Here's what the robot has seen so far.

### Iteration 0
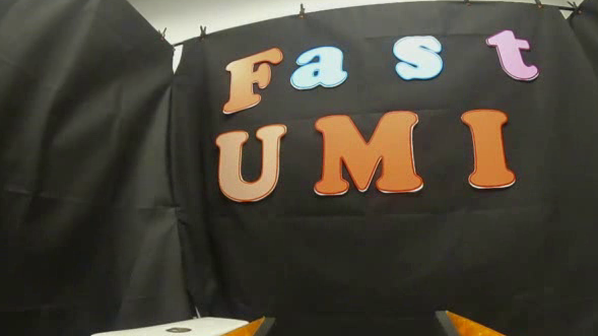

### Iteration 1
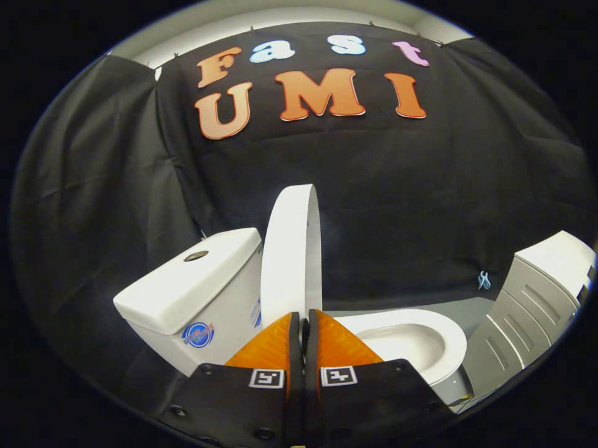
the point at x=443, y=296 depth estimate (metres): 0.93
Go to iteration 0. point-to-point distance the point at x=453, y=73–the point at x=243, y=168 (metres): 0.94
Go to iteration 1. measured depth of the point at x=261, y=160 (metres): 0.85
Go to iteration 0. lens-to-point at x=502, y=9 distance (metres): 1.27
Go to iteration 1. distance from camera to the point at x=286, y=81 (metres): 0.73
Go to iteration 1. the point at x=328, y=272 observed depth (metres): 0.96
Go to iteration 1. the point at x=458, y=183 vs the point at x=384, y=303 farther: point at x=384, y=303
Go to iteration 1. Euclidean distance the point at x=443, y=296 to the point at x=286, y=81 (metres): 1.59
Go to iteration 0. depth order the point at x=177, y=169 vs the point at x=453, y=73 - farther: point at x=177, y=169
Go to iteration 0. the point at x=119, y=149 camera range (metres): 1.22
